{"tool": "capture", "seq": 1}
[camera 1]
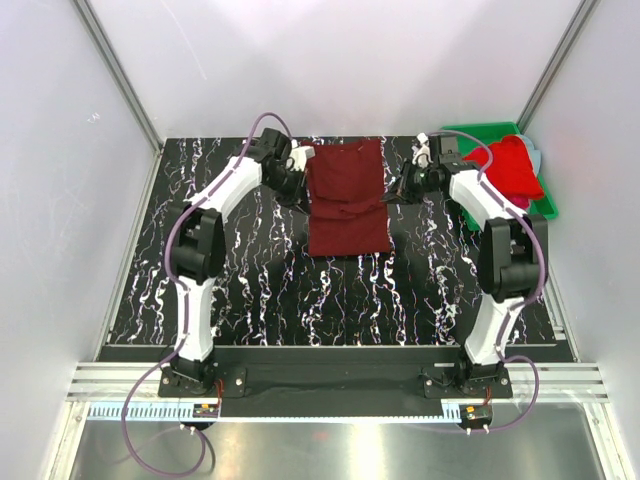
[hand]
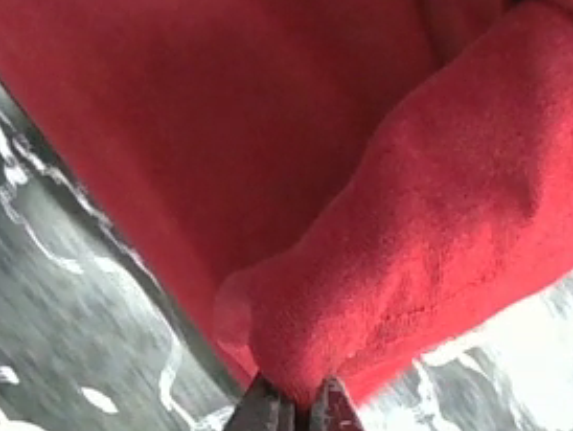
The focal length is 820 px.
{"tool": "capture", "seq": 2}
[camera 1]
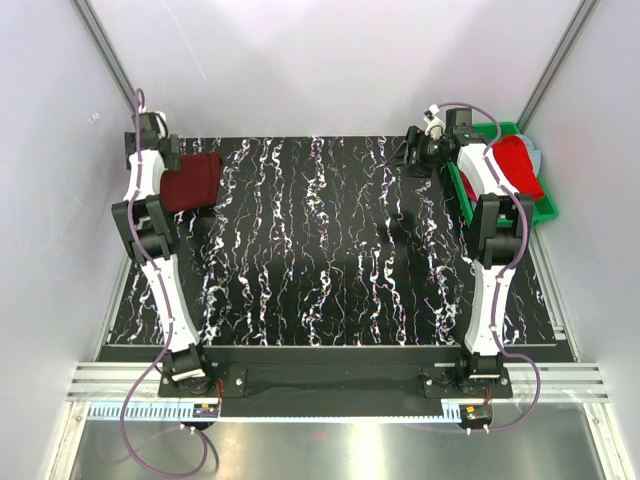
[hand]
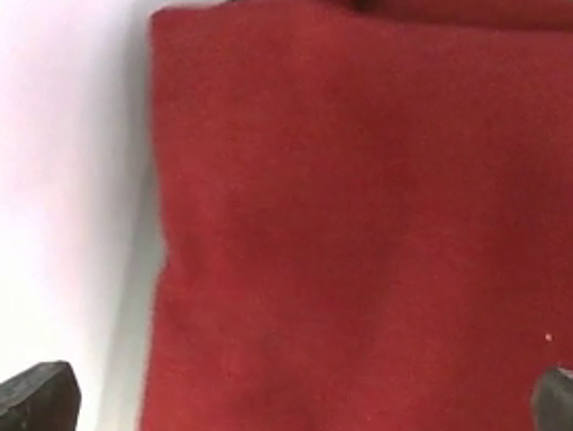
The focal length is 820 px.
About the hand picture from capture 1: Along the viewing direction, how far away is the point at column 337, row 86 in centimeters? Approx. 22.7cm
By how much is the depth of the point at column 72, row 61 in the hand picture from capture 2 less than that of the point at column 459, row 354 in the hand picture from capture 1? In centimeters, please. 13.8cm
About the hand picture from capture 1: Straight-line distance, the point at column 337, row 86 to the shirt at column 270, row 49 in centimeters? Approx. 2.2cm
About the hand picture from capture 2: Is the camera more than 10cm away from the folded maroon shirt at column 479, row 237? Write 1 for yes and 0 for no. 1
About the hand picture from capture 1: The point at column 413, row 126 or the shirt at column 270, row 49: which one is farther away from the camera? The shirt at column 270, row 49
